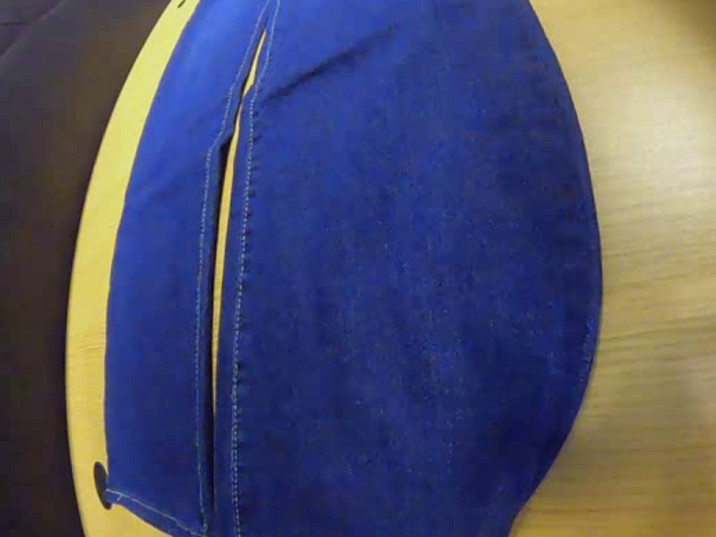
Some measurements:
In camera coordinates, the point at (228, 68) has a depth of 12.2 inches.
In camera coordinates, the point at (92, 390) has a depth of 14.5 inches.
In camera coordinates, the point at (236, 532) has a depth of 6.9 inches.
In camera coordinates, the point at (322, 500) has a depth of 6.0 inches.
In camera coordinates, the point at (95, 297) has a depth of 15.7 inches.
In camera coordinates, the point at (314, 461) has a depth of 6.3 inches.
